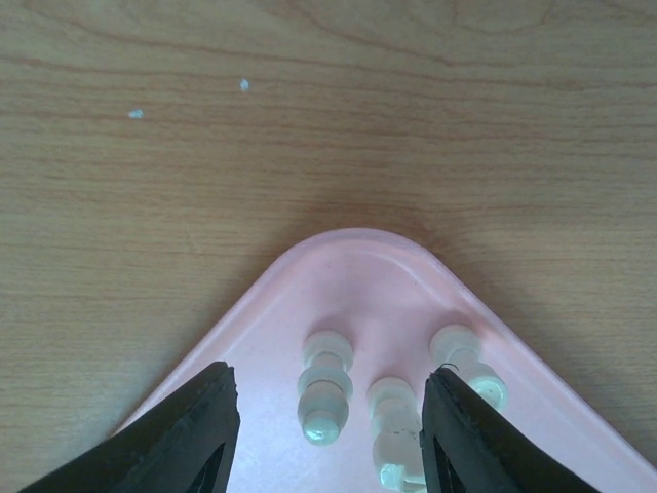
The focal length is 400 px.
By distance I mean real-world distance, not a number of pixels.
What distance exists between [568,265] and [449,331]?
4.5 cm

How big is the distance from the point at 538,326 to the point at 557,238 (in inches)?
1.19

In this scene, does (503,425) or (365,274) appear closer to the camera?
(503,425)

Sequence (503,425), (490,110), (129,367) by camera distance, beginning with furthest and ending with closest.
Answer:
(129,367) → (490,110) → (503,425)

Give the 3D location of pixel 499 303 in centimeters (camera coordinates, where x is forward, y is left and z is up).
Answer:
(13.4, -5.7, -1.9)

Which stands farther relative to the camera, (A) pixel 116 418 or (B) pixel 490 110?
(A) pixel 116 418

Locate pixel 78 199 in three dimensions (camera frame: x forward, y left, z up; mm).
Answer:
(131, 82, 15)

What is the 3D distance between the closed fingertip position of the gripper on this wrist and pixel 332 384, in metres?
0.011

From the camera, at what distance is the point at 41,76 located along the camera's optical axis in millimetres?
124

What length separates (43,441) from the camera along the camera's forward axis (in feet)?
0.490

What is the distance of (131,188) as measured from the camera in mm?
130

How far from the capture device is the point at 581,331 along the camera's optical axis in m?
0.135

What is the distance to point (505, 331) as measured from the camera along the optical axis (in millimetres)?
122

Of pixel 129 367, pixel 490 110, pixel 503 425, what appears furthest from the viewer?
pixel 129 367

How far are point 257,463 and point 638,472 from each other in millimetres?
131

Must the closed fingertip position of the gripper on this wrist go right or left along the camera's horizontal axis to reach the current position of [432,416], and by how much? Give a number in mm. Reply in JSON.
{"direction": "right", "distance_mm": 22}

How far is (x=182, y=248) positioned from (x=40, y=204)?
49 mm

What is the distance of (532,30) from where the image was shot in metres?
0.117

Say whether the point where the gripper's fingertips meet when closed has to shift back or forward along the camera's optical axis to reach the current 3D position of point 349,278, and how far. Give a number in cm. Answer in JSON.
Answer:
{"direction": "forward", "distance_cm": 3.5}

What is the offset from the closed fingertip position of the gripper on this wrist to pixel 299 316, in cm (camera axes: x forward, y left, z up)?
(3.9, 1.1, 1.0)

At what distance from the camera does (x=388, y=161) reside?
12.6 centimetres

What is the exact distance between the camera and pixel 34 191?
0.131 meters

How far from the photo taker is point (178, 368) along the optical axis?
0.127 meters

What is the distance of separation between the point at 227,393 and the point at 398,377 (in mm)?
69

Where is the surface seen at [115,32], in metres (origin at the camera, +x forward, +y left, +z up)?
(0.121, 0.065, 0.065)

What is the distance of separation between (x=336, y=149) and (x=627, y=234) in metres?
0.098
